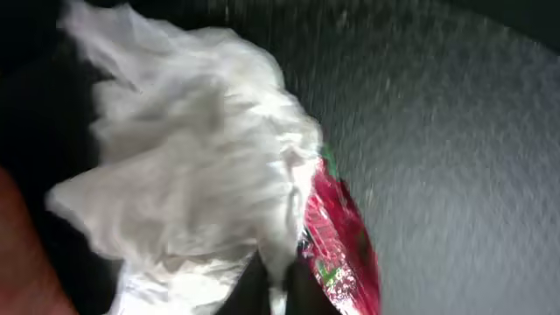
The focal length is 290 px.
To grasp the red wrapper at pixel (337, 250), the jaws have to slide right.
